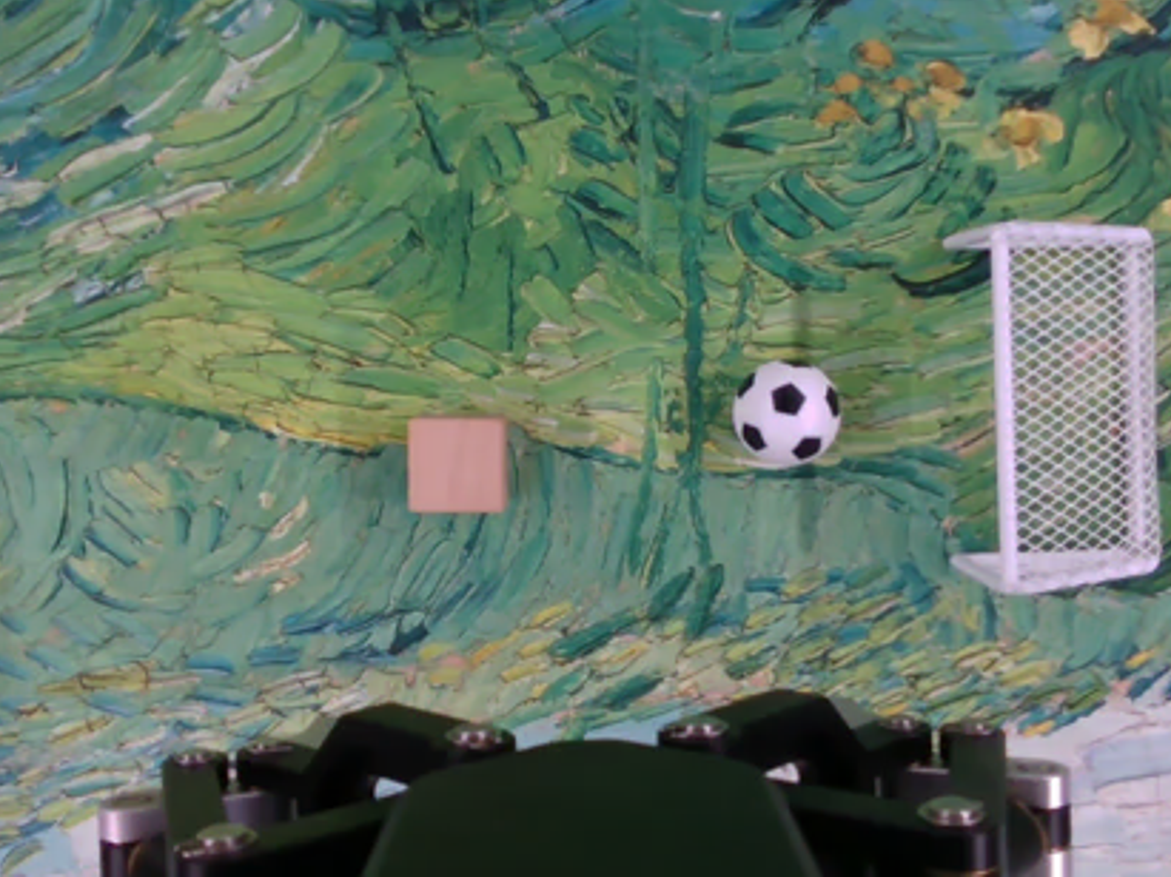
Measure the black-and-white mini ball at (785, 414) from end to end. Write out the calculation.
True span: about 3.4 cm
Edges: (733, 414), (839, 414)
Apparent span = 839 - 733 = 106 px
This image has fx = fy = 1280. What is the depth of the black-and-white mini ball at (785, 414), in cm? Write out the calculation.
Depth = focal length * true span / apparent span = 1280 * 3.4 / 106 = 41.1 cm
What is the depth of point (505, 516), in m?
0.445
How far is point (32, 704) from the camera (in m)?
0.445
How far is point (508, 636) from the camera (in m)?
0.446
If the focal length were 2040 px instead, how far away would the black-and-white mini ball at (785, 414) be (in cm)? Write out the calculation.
Depth = focal length * true span / apparent span = 2040 * 3.4 / 106 = 65.4 cm
